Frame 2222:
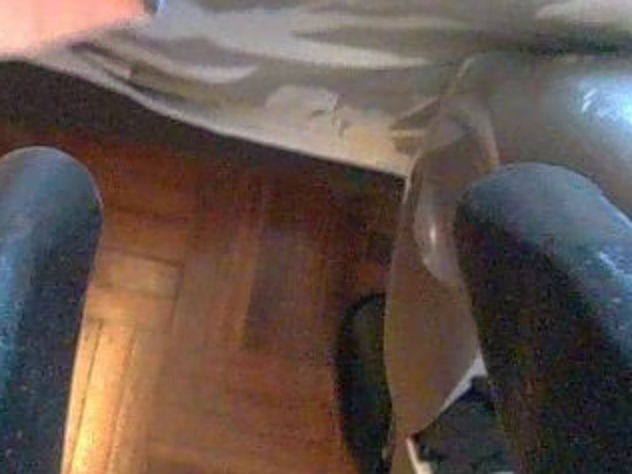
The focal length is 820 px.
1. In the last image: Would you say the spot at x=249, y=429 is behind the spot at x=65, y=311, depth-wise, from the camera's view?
yes
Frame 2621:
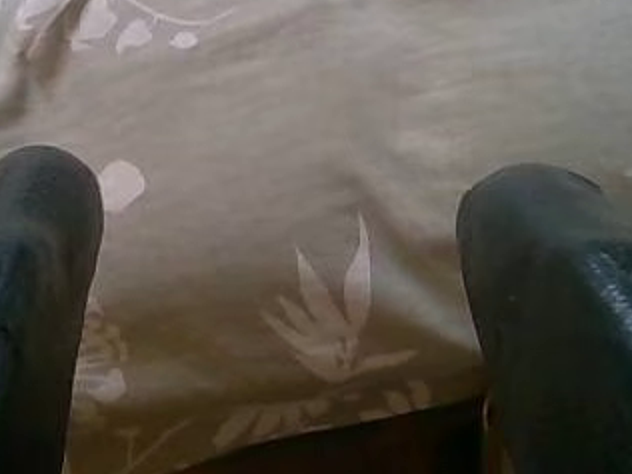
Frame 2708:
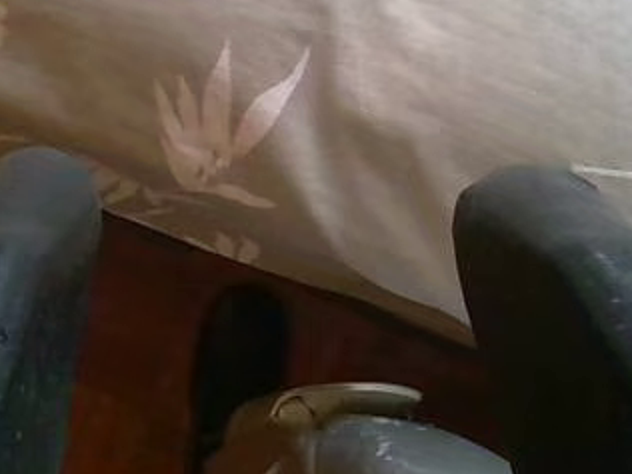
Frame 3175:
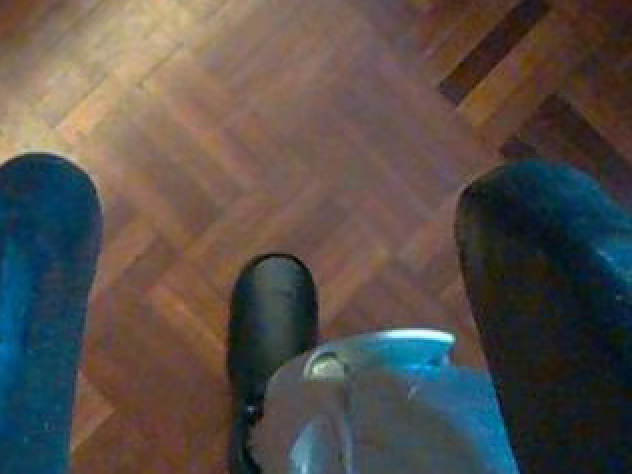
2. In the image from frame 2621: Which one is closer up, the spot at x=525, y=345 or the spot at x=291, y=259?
the spot at x=525, y=345
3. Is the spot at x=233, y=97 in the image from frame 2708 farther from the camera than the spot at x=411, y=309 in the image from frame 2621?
no
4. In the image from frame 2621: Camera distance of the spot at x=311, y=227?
about 12.0 inches
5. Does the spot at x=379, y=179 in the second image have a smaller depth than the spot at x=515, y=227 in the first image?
no
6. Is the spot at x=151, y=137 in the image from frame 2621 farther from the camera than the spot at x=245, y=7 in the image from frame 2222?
yes
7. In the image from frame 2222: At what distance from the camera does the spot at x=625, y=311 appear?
about 2.8 inches
